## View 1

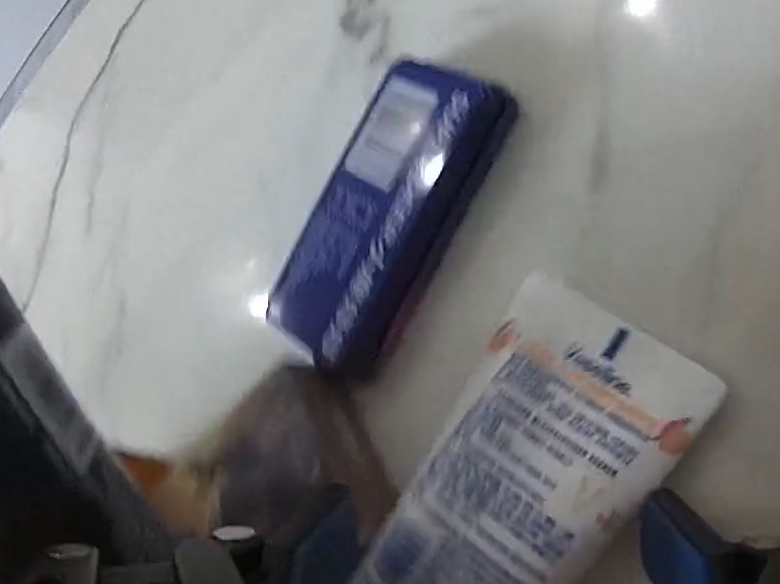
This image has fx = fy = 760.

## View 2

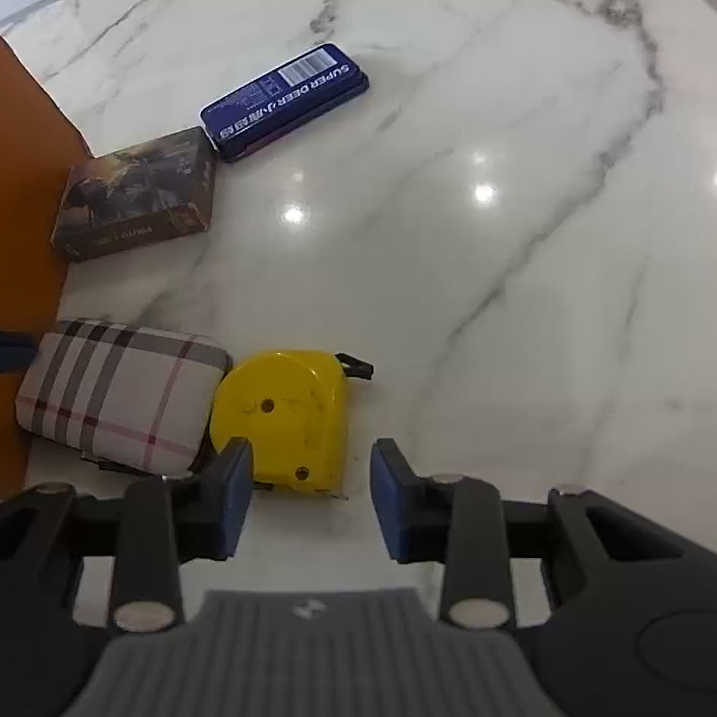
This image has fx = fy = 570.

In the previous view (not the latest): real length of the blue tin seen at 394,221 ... 4 inches
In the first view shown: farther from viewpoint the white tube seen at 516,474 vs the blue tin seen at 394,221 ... the blue tin
